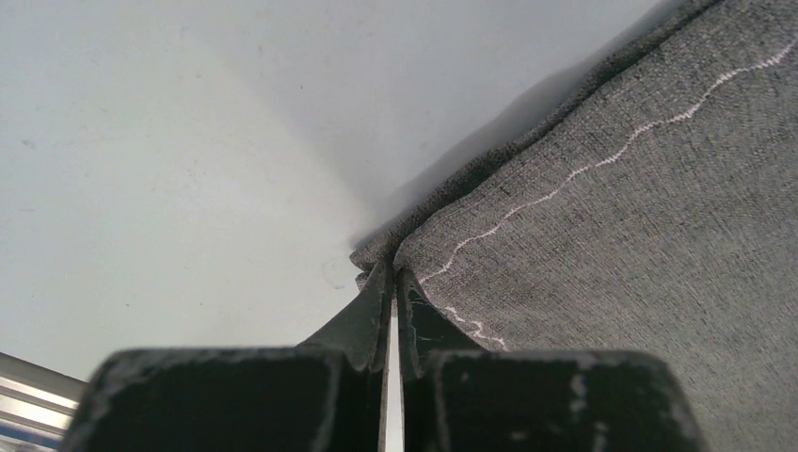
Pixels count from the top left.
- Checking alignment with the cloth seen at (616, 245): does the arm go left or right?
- right
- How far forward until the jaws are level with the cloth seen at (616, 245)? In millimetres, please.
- 11 millimetres
